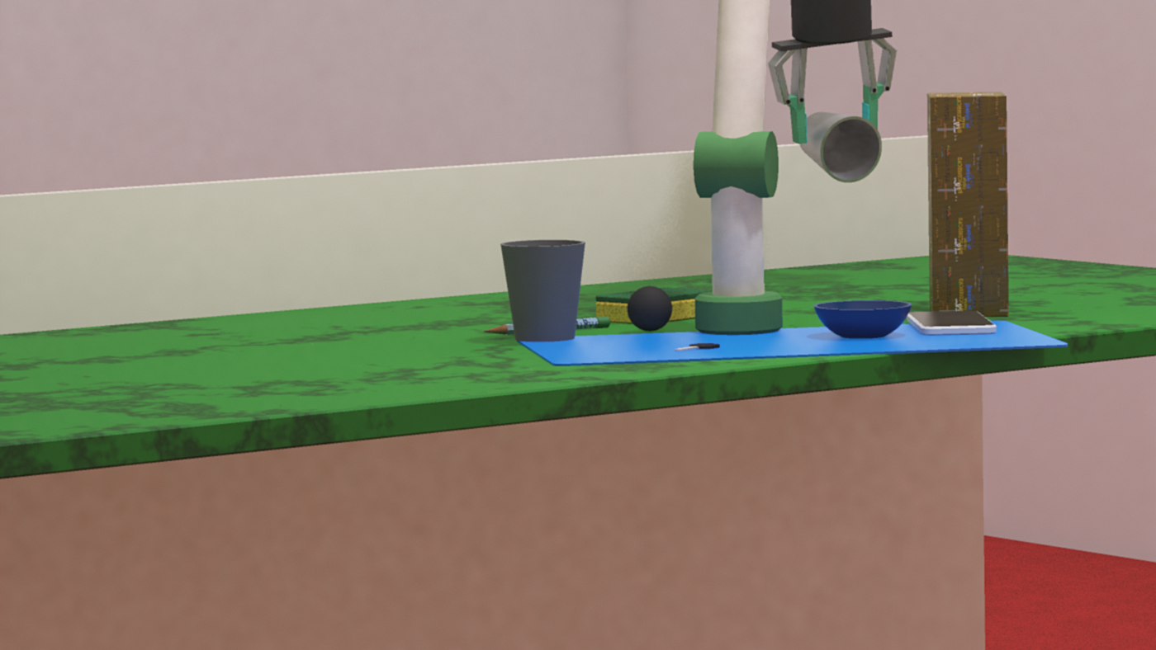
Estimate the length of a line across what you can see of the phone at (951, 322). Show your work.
Real size ≈ 7.4 cm
Opposite edges: (911, 324), (991, 322)
Size in pixels = √((991 − 911)² + (324 − 322)²) = 80 px
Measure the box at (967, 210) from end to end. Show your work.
Real size ≈ 21.0 cm
Opposite edges: (966, 92), (969, 310)
Size in pixels = √((969 − 966)² + (310 − 92)²) = 218 px
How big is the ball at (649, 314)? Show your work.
Real size ≈ 4.2 cm
Opposite edges: (649, 286), (649, 331)
Size in pixels = 331 − 286 = 45 px
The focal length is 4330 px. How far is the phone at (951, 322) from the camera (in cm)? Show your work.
Distance = focal length × real size / size in pixels = 4330 × 7.4 / 80 = 400.5 cm
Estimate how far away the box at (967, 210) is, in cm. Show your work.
Distance = focal length × real size / size in pixels = 4330 × 21.0 / 218 = 417.1 cm
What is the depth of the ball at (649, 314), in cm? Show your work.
Distance = focal length × real size / size in pixels = 4330 × 4.2 / 45 = 404.1 cm
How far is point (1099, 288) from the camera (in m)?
4.444
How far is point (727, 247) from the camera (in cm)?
404.1
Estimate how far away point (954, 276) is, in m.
4.172
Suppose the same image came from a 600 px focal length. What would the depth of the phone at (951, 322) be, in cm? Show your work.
Distance = focal length × real size / size in pixels = 600 × 7.4 / 80 = 55.5 cm
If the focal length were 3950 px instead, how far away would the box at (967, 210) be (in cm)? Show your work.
Distance = focal length × real size / size in pixels = 3950 × 21.0 / 218 = 380.5 cm
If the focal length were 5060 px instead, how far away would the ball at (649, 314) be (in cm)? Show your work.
Distance = focal length × real size / size in pixels = 5060 × 4.2 / 45 = 472.3 cm
